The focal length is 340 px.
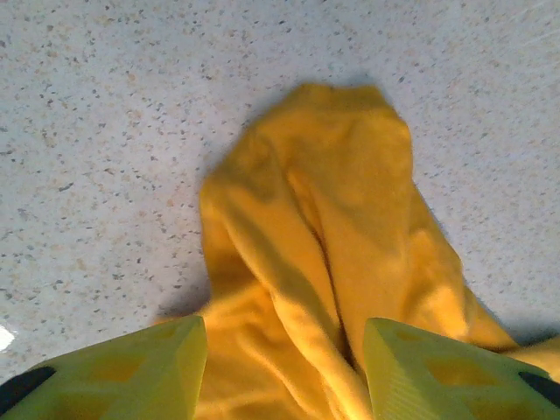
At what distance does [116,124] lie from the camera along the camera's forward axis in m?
0.198

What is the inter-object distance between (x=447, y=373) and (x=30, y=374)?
0.082m

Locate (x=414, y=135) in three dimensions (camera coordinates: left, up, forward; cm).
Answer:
(-10.5, 5.8, 26.6)

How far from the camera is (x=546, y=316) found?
1.077 feet

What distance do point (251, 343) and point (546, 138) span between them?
32.4 cm

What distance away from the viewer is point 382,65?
254mm

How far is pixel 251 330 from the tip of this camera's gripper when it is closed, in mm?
131

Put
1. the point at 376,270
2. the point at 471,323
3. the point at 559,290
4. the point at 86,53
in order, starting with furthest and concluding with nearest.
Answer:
the point at 559,290, the point at 471,323, the point at 376,270, the point at 86,53

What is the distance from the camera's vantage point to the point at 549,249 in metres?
0.325

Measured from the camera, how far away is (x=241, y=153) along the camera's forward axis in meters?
0.219

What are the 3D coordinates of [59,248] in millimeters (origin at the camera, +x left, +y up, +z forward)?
(125, -22, 191)

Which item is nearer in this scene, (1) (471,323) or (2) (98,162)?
(2) (98,162)

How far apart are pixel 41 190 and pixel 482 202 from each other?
326 millimetres

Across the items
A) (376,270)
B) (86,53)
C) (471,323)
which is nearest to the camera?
(86,53)

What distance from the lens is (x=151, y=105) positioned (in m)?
0.204

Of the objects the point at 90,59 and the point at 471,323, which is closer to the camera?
the point at 90,59

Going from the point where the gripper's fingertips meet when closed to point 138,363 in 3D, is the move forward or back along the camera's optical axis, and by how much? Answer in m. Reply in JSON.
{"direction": "back", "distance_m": 0.023}

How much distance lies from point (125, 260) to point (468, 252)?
27.0cm

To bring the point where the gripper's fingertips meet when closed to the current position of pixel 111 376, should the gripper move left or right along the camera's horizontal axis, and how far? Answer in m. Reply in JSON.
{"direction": "left", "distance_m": 0.037}

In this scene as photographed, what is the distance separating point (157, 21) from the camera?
202 mm

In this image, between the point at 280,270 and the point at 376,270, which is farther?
the point at 376,270

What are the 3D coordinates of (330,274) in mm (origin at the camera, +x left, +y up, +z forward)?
(-33, -42, 224)

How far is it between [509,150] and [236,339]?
282 mm

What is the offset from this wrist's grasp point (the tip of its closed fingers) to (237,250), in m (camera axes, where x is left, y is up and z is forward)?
(0.026, 0.010, 0.109)

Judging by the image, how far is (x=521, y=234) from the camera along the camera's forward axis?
1.022ft

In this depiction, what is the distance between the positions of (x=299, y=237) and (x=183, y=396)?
0.472 feet

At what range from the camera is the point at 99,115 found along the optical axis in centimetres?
19.5
